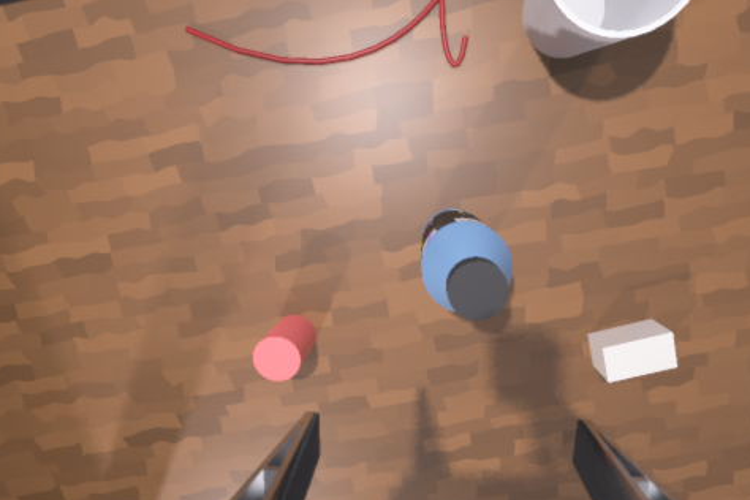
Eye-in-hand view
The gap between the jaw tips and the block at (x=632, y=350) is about 0.296 m.
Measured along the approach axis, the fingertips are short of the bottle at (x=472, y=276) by 0.098 m.
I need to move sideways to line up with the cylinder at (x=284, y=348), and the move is 0.113 m to the left.
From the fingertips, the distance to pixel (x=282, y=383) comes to 0.323 m.
